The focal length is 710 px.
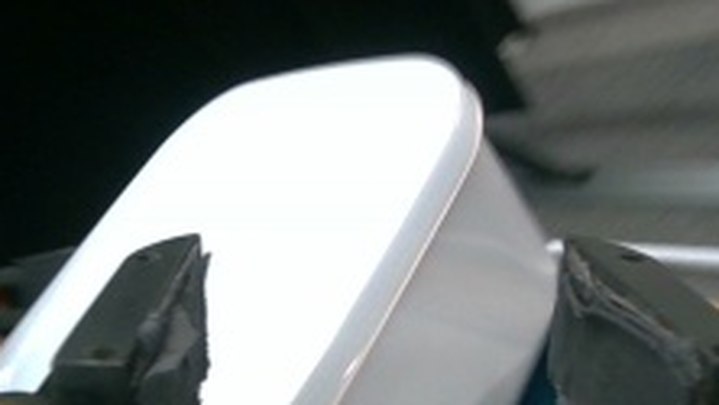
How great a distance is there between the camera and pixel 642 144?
1.601 metres

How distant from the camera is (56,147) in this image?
1.108m

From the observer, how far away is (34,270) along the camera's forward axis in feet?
0.793

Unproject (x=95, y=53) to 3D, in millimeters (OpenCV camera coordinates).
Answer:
(-433, -243, 1148)

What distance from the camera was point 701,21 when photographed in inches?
64.97

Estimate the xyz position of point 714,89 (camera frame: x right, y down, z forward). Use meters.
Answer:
(0.750, -0.238, 1.549)

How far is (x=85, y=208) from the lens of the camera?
1.148 meters

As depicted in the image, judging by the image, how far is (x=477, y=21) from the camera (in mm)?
1395

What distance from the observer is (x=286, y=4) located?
1.397 m

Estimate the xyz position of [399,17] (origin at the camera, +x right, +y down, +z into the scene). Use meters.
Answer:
(0.078, -0.365, 1.434)

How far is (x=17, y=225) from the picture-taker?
107.3 cm

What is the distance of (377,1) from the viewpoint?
142.5 cm
